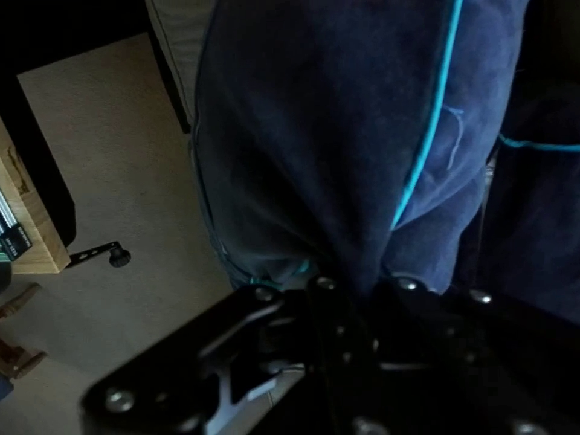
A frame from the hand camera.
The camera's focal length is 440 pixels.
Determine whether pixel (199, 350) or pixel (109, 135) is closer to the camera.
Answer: It's pixel (199, 350).
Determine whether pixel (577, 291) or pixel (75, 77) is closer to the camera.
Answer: It's pixel (577, 291).
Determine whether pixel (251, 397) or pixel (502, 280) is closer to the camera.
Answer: It's pixel (251, 397).
